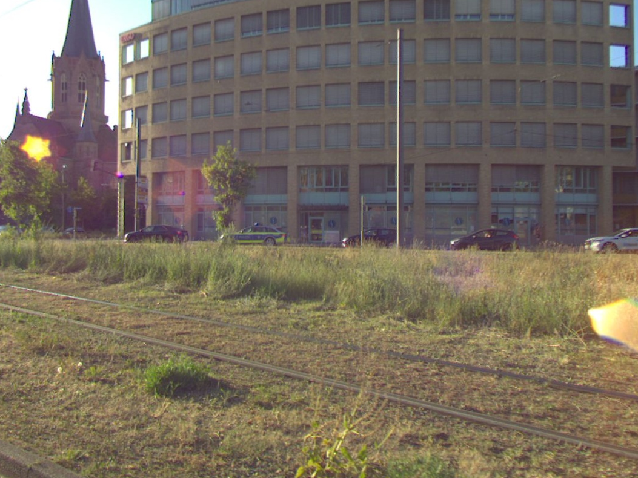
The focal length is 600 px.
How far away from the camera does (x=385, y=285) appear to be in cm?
1042

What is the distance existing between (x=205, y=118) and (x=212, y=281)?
47645mm

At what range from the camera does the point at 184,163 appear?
2287 inches

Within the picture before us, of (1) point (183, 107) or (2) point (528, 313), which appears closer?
(2) point (528, 313)

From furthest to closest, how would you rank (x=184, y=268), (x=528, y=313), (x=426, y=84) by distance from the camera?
(x=426, y=84) > (x=184, y=268) > (x=528, y=313)

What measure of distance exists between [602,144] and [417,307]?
52.4 metres

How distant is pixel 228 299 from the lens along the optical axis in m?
10.8

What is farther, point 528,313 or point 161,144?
point 161,144

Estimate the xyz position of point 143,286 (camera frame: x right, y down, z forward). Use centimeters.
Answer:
(-364, 96, 1221)

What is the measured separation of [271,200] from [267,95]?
9.36m

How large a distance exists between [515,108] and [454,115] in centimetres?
523

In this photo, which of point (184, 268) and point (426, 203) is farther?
point (426, 203)

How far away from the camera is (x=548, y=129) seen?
53854 mm

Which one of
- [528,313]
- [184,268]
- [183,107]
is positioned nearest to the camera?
[528,313]

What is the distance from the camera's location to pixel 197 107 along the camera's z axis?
2261 inches

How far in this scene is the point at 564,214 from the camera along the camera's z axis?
60.0m

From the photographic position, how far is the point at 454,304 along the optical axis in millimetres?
9174

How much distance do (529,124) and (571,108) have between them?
3950 mm

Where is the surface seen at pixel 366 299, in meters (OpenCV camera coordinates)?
(0.73, 0.96, 10.04)

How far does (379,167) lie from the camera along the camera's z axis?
5349 centimetres

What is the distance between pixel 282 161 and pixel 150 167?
49.9 feet

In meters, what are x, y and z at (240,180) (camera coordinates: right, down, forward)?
(-3.38, -2.43, 25.66)

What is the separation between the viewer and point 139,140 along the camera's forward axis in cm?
5538
